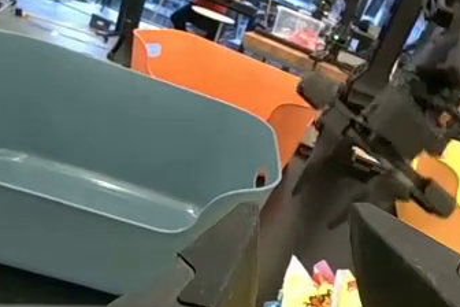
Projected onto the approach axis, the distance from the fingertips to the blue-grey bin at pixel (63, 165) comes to 303 millimetres.
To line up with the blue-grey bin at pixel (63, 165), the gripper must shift left.
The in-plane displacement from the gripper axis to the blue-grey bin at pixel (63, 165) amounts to 207 millimetres left and 108 millimetres down.
